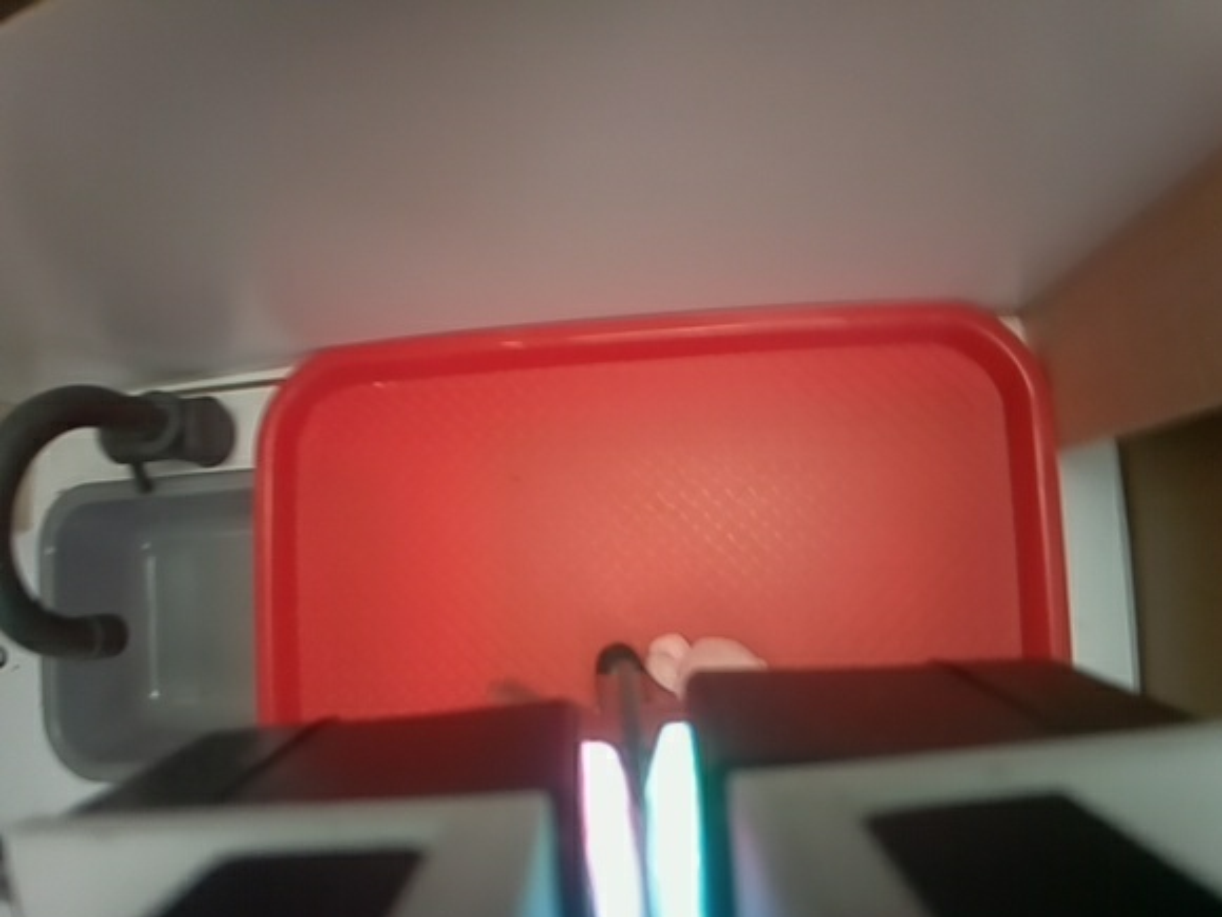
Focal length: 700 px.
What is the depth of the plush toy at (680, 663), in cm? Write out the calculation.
True size ≈ 4.3 cm
Edge pixels: (651, 674), (736, 643)
Size in pixels = √((736 − 651)² + (674 − 643)²) = 90 px
Distance = focal length × true size / size in pixels = 700 × 4.3 / 90 = 33.4 cm
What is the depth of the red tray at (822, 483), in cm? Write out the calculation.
True size ≈ 39.9 cm
Edge pixels: (258, 537), (1054, 472)
Size in pixels = √((1054 − 258)² + (537 − 472)²) = 799 px
Distance = focal length × true size / size in pixels = 700 × 39.9 / 799 = 35.0 cm
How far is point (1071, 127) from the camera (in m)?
0.208
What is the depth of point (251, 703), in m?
0.377
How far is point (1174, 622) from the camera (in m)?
0.308
